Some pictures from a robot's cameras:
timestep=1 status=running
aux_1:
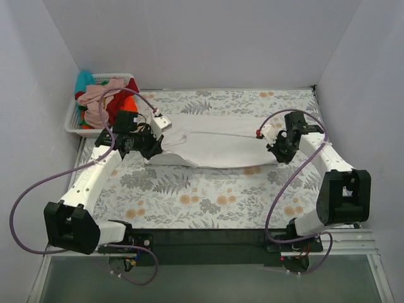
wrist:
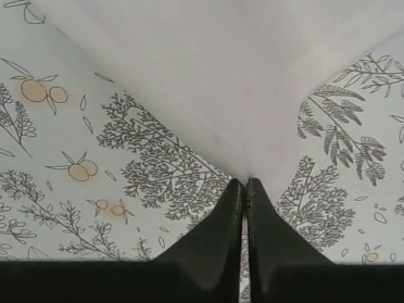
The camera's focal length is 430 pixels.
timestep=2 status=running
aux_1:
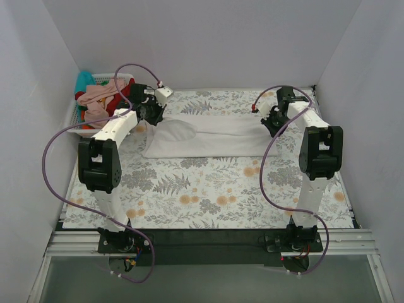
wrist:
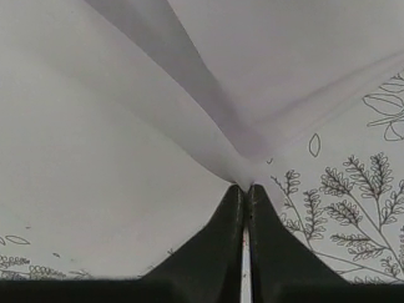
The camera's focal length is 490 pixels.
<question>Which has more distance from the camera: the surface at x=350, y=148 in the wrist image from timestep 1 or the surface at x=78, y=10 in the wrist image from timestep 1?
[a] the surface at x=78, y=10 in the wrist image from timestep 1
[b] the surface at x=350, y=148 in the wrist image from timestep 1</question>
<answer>b</answer>
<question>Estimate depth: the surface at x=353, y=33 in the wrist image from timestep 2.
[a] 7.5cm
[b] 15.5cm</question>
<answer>b</answer>
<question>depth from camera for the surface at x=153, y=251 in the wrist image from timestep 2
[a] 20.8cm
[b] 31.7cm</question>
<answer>a</answer>
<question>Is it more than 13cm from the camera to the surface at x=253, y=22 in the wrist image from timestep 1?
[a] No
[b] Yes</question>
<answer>b</answer>
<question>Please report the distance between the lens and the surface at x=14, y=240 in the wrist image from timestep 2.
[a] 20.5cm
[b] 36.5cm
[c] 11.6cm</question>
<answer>a</answer>
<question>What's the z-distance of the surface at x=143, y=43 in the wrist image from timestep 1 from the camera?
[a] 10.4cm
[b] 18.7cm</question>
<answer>b</answer>
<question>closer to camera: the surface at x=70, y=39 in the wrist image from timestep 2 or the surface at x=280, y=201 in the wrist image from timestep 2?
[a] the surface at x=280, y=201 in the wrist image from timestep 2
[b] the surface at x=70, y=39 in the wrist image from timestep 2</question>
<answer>b</answer>
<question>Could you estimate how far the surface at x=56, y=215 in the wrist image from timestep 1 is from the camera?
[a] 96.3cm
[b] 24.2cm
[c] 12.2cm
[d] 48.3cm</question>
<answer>b</answer>
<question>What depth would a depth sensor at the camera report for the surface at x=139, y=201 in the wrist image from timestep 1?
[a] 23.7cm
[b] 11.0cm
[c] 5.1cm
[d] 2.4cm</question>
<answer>a</answer>
